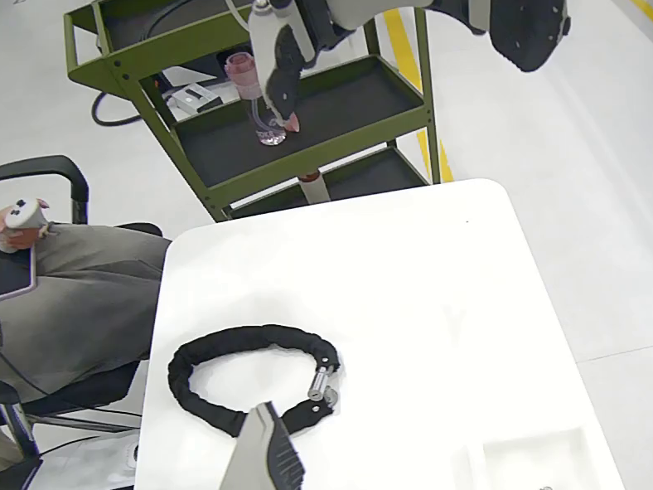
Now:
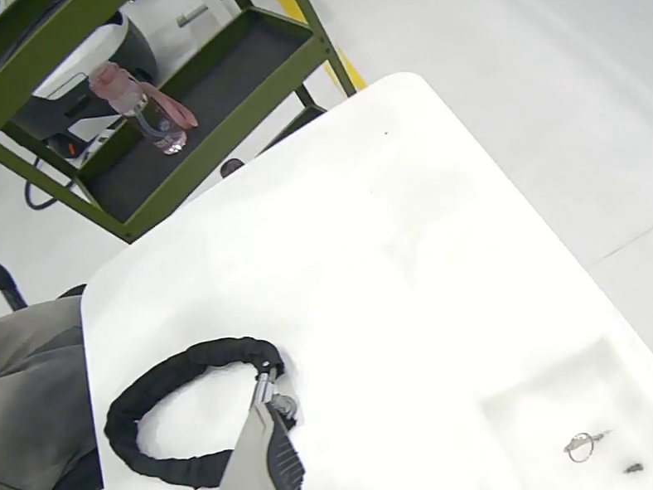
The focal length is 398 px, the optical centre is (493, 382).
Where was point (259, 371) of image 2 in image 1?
[319, 364]
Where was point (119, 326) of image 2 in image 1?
[199, 283]
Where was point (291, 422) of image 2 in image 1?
[327, 412]
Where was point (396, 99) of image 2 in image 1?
[482, 199]
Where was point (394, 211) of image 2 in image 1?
[456, 281]
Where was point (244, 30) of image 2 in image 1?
[364, 70]
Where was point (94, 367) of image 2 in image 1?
[164, 308]
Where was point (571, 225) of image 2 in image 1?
[572, 320]
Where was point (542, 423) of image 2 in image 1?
[521, 472]
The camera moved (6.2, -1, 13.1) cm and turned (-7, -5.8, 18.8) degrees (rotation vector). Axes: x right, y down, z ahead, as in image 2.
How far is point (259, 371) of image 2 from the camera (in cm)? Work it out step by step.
Match in image 1: (319, 364)
Lens distortion: small
With the camera's turn undone = (319, 364) rotated by (7, 5.8, -18.8) degrees = (359, 366)
Parallax in x = 359 − 259 = 100 px
Pixels from centre = 359 − 493 = -134 px
Depth = (focal length × move right − pixels from centre × move ahead) / parallax = (398 × 6.2 − (-134) × 13.1) / 100 = (2467.6 − (-1755.4)) / 100 = 4223 / 100 = 42.2 cm
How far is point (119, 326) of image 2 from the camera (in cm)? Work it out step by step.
Match in image 1: (199, 283)
Lens distortion: too large to triangulate
Depth ≈ 51.0 cm
